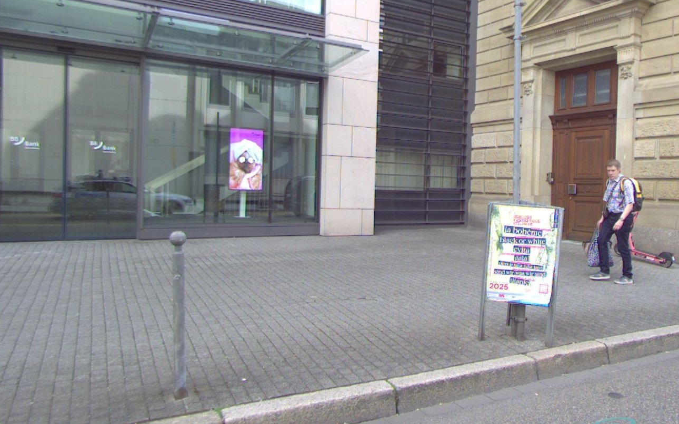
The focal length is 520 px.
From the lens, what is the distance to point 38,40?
939 centimetres

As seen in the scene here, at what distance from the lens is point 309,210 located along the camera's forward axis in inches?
464

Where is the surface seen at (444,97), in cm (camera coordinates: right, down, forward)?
(285, -299, 1371)

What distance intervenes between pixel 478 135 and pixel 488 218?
941 cm

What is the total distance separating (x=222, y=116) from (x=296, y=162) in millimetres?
4999

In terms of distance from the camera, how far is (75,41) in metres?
9.50

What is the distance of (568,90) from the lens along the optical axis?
11.7 m

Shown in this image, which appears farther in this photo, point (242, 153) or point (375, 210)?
point (242, 153)

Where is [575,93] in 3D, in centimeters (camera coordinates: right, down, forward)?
(553, -268, 1157)

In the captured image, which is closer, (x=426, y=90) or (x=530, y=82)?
(x=530, y=82)

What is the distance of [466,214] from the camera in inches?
549

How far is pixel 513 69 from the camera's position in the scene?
4.70 meters

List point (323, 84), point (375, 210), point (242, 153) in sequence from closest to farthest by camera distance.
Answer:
1. point (323, 84)
2. point (375, 210)
3. point (242, 153)

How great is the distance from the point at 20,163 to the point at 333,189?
771 inches

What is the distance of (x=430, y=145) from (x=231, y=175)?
1911 centimetres

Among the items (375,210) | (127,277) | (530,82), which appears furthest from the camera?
(375,210)

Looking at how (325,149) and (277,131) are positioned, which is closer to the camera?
(325,149)

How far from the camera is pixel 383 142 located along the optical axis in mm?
13019

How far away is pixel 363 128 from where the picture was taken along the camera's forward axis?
11.6 metres

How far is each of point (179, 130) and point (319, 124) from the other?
66.4 feet

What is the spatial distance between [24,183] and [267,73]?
62.0 ft

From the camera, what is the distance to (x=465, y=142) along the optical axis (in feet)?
45.4

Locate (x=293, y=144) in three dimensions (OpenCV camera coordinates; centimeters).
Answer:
(-273, -402, 3228)
